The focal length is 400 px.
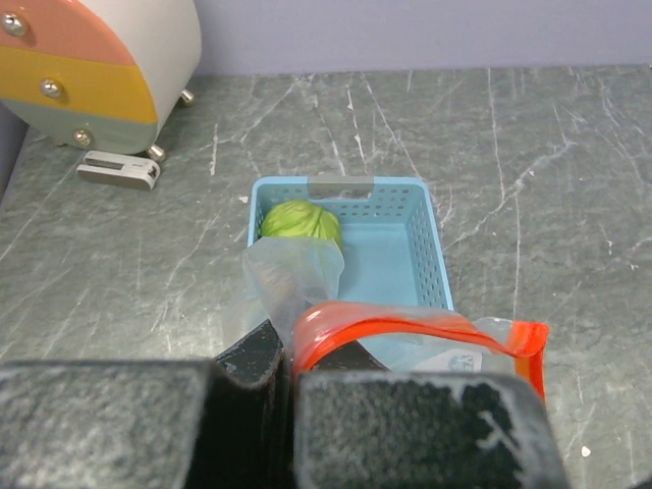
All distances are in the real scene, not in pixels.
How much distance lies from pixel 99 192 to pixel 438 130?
0.52 meters

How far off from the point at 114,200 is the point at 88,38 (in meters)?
0.21

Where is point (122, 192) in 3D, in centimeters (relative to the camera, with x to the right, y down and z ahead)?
(-28.3, -7.7, 55.5)

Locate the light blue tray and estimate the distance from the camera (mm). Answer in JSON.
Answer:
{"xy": [433, 256], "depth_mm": 441}

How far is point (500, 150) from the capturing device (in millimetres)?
631

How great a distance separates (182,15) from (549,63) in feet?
2.15

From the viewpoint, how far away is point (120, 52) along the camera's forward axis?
1.365ft

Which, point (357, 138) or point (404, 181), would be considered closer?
point (404, 181)

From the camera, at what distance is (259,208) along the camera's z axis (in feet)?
1.53

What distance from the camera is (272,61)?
680mm

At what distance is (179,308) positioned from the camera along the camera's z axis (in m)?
0.47

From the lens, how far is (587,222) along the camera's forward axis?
567mm

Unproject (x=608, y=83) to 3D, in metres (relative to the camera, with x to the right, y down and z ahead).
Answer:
(0.526, -0.304, 0.730)

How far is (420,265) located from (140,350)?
33.9cm

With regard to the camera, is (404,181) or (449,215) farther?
(449,215)

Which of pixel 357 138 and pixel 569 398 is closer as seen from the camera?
pixel 569 398

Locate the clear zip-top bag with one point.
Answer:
(408, 330)

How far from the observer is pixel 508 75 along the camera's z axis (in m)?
0.73

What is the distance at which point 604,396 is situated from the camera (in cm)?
44.6
